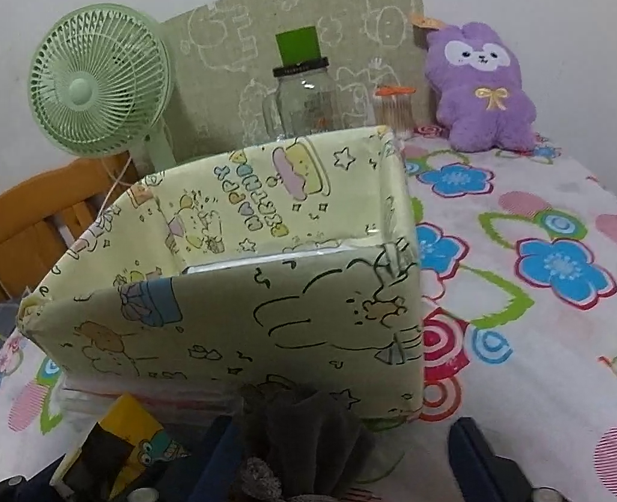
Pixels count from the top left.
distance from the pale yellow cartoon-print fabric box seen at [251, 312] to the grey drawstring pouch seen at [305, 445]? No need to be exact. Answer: 5 cm.
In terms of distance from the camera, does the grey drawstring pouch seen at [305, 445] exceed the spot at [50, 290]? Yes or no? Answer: No.
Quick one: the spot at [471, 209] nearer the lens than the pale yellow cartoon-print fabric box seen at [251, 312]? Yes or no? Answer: No.
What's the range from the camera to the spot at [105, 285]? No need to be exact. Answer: 21 cm.
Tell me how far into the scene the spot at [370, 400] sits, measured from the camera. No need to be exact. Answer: 15 cm.
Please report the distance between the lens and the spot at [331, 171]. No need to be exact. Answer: 25 cm.
